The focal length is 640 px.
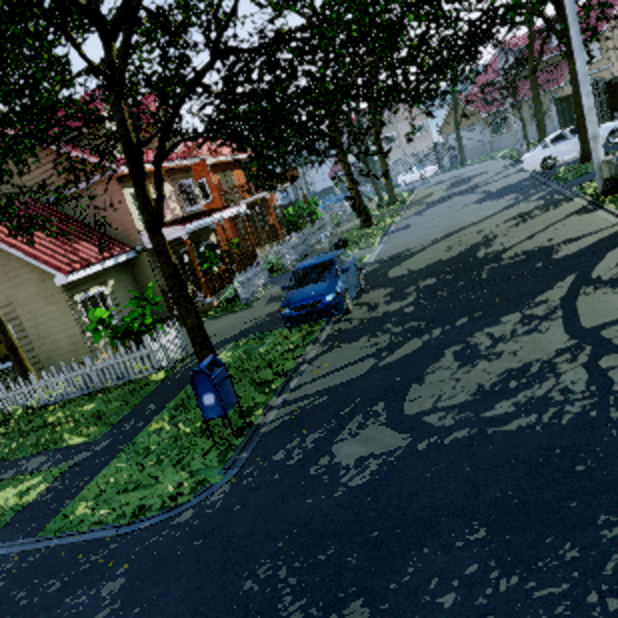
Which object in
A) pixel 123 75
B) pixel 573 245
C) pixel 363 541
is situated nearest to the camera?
pixel 363 541

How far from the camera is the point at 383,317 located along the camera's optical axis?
1551 cm

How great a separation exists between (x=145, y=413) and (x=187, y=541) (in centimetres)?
691

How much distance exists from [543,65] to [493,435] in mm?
72800

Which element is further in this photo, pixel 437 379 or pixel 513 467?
pixel 437 379

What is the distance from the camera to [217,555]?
664cm

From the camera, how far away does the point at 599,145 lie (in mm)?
21102

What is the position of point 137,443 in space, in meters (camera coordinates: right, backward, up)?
(-3.30, -11.72, -2.57)

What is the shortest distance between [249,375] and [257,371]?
0.81 ft

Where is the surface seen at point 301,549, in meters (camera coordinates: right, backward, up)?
(-0.08, -6.29, -2.45)

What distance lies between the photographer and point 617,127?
109 feet

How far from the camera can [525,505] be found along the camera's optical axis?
19.7 ft

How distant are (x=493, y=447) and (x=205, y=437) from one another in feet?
17.0

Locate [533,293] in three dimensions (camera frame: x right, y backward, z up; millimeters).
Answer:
(4128, -13211, 169)

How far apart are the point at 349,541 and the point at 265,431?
423 cm

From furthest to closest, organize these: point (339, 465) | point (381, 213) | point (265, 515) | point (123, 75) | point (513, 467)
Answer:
point (381, 213)
point (123, 75)
point (339, 465)
point (265, 515)
point (513, 467)

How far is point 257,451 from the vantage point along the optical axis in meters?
9.45

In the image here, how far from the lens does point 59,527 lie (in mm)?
8809

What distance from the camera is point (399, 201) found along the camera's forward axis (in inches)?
1960

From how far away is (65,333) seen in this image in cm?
2144

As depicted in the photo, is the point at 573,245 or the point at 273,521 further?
the point at 573,245

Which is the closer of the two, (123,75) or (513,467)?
(513,467)

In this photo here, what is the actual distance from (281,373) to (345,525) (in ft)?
21.8
